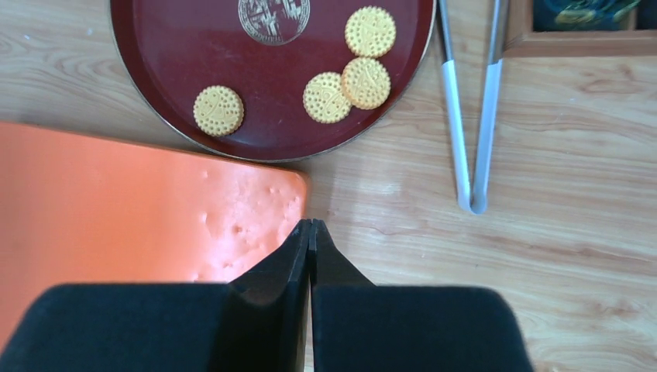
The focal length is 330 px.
The segment joining the surface at x=510, y=179 and the surface at x=208, y=141 has a length of 302 mm.
The camera is separated from the surface at x=567, y=192 by 333 mm.
The estimated depth of the surface at x=455, y=118 from the camera is 308 mm.
Taking depth into account, the surface at x=527, y=282 and the surface at x=567, y=192 are 100 mm apart.
Between the surface at x=53, y=194 and the surface at x=510, y=179, the one more in the foreground is the surface at x=53, y=194.
As the crow flies, the surface at x=345, y=70 to the surface at x=53, y=194 is 271 mm.
